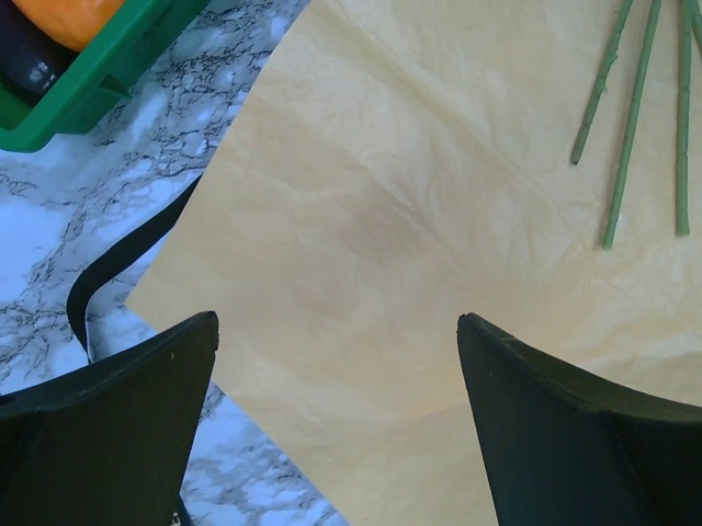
How far does the arm still need to advance before the fingertips are even with the green tray located at column 145, row 26? Answer: 16.2 centimeters.
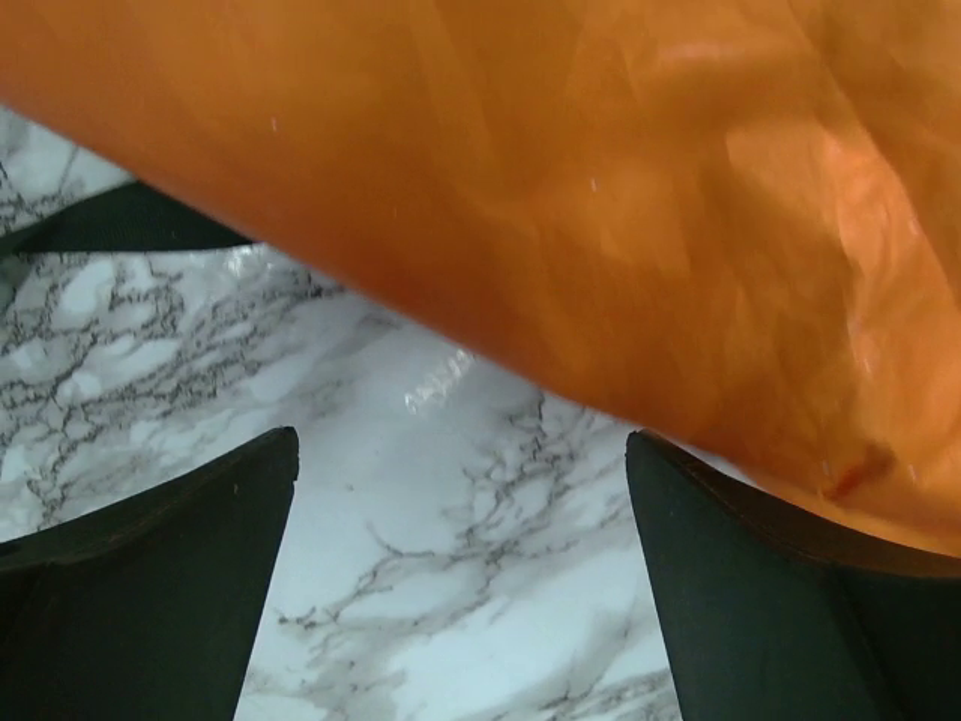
How far does the arm still need to advance before the fingertips are even with the orange paper located at column 682, row 209? Answer: 5.5 centimeters.
